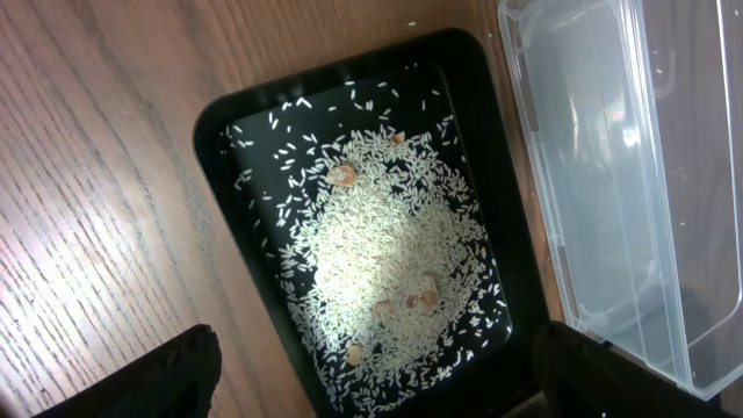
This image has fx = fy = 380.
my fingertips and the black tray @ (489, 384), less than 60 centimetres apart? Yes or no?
yes
